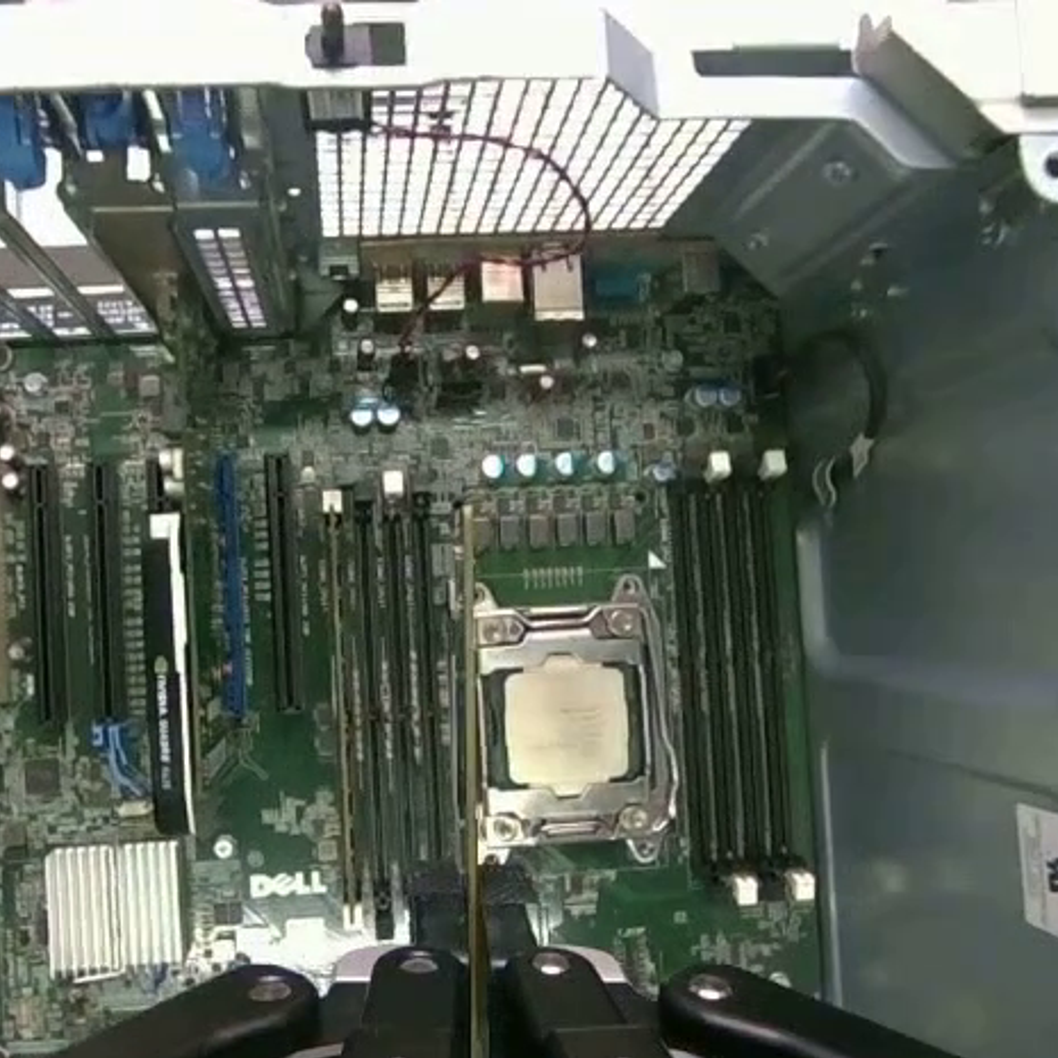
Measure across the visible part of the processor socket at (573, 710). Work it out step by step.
True size ~ 8.3 cm
Edge pixels: (567, 607), (581, 841)
Apparent size = sqrt((581 - 567)**2 + (841 - 607)**2) = 234 px
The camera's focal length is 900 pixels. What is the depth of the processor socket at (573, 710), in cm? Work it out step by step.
Depth = focal length * true size / apparent size = 900 * 8.3 / 234 = 31.9 cm
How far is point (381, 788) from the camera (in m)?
0.316
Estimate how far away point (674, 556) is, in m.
0.328
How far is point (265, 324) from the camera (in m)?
0.308
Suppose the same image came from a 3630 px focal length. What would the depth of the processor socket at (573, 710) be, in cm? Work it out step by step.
Depth = focal length * true size / apparent size = 3630 * 8.3 / 234 = 128.8 cm
